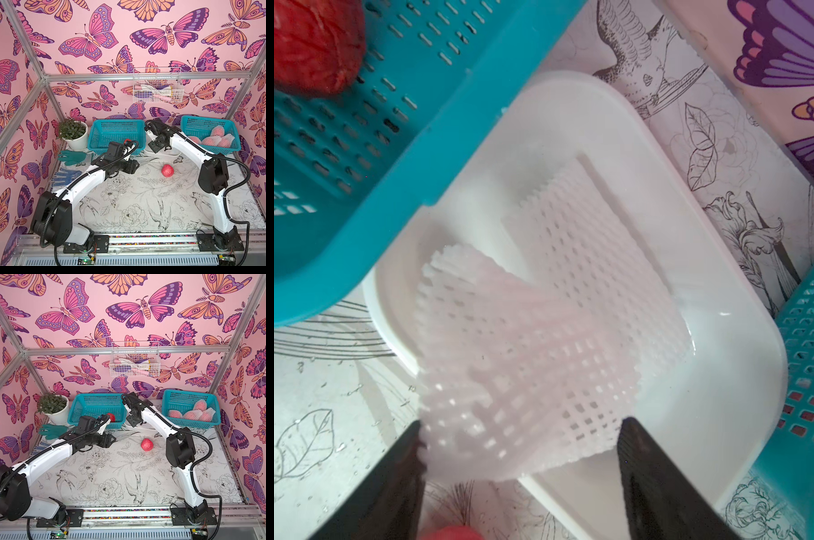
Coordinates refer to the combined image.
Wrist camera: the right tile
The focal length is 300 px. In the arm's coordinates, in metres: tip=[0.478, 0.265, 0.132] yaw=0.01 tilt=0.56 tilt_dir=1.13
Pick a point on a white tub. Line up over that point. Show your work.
White tub: at (729, 374)
Going straight down, the gripper lands at: (480, 350)
Gap right in the picture ≈ 0.169 m
Gap up in the picture ≈ -0.016 m
Picture right, in the arm's axes = (cos(yaw), sin(yaw)) = (cos(0.01), sin(0.01)) = (1.000, 0.010)
Picture up, in the arm's axes = (-sin(yaw), cos(yaw)) = (-0.010, 1.000)
Move = gap right × picture right + gap up × picture up = 0.169 × (1.000, 0.010) + (-0.016) × (-0.010, 1.000) = (0.169, -0.014) m
New position = tip + move = (0.478, 0.265) + (0.169, -0.014) = (0.647, 0.251) m
Length of the move = √(0.169² + (-0.014)²) = 0.170 m
Lined up before the move (within 0.02 m)? 0.170 ≥ 0.02, so no
